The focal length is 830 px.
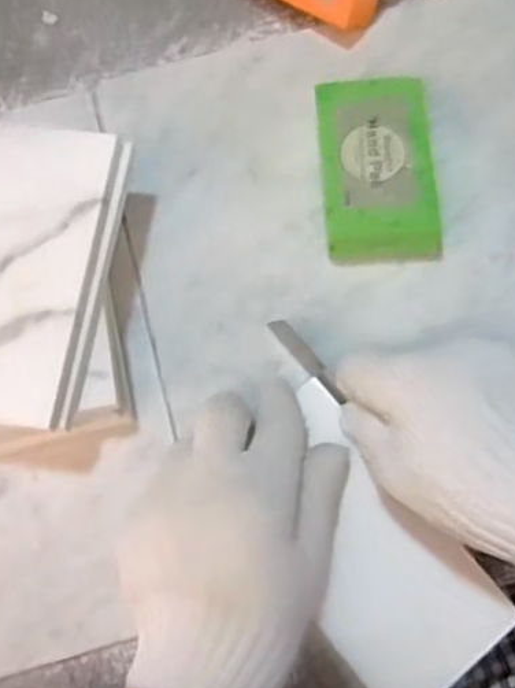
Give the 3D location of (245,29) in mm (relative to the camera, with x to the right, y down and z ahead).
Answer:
(-7, -194, 506)

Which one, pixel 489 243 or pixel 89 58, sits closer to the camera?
pixel 489 243

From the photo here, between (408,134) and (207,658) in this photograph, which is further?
(408,134)

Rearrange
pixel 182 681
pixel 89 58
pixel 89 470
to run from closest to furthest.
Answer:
pixel 182 681 → pixel 89 470 → pixel 89 58

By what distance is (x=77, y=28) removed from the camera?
1.713 feet

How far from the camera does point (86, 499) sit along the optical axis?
1.359ft

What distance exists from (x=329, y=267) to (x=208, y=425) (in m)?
0.125

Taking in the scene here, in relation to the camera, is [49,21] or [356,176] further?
[49,21]

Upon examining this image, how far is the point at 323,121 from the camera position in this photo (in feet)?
1.448

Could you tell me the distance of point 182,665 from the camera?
33.3 centimetres

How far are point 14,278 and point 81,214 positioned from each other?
0.044m

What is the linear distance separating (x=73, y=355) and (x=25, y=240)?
0.061m

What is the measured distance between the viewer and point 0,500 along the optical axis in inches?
16.41

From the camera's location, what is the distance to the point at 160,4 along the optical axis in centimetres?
51.8

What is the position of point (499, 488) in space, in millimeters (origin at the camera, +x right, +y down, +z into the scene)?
(92, 55, 310)

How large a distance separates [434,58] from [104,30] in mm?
206

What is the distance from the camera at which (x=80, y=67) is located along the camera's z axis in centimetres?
51.0

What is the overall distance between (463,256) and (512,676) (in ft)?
0.766

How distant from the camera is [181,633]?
341mm

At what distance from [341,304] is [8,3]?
29.8 centimetres

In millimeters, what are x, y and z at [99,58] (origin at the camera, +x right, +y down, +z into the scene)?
(-97, -176, 511)

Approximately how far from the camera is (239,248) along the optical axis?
1.477 ft

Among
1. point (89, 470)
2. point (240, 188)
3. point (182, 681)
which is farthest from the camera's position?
point (240, 188)
